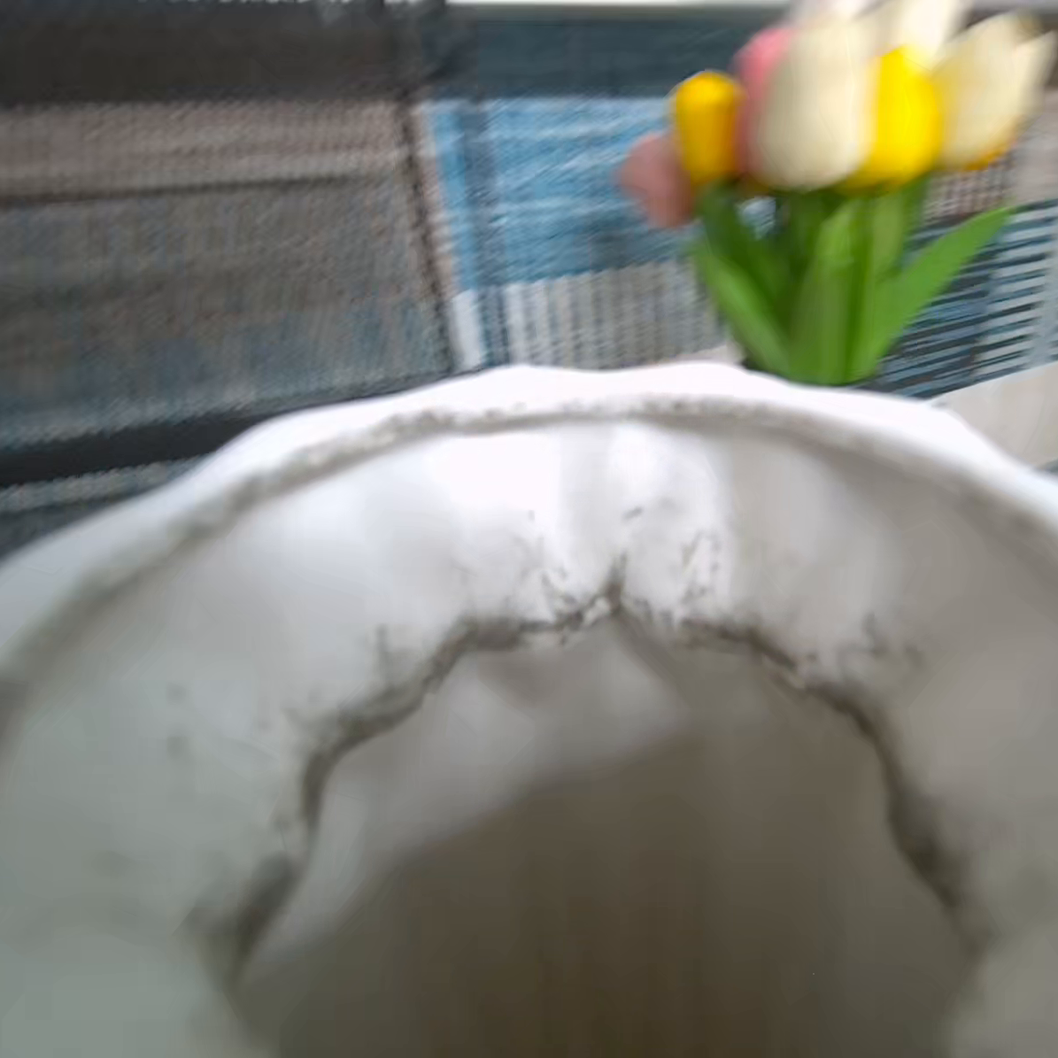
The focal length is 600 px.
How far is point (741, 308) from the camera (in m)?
0.259
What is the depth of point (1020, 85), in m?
0.211
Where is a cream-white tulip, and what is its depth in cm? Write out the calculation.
Location: (993, 72)
Edges: (939, 63), (1027, 118)
Apparent size = sqrt((1027 - 939)^2 + (118 - 63)^2) = 104 px
True size ≈ 3.8 cm
Distance = focal length * true size / apparent size = 600 * 3.8 / 104 = 21.9 cm
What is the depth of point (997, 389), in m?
0.581
